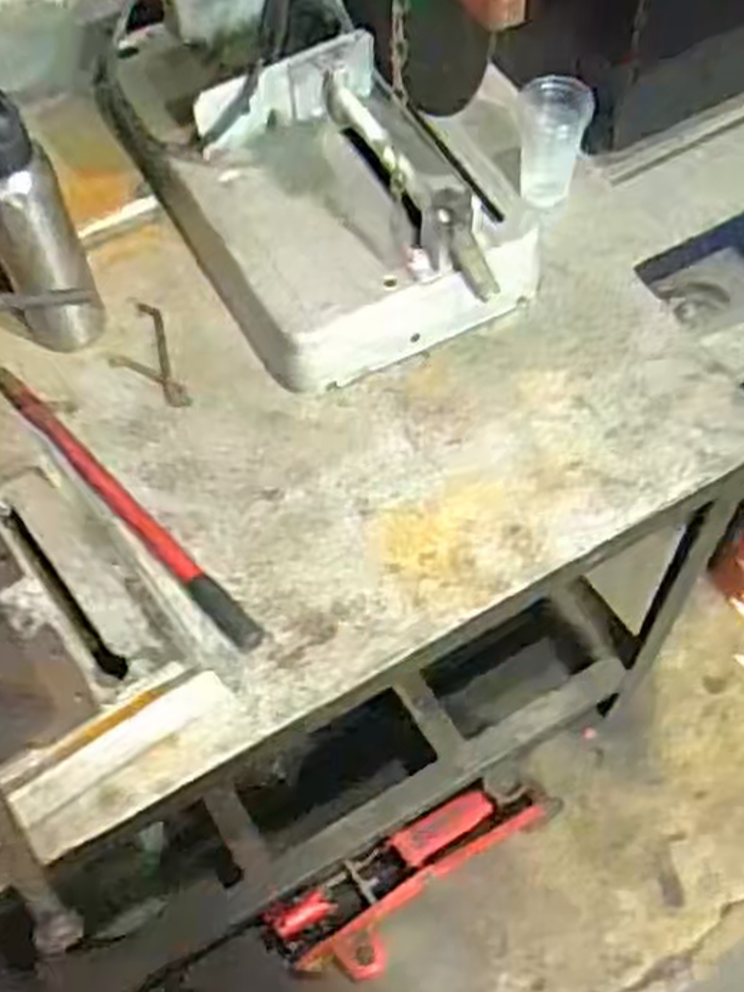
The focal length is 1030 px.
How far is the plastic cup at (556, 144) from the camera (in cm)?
95.9
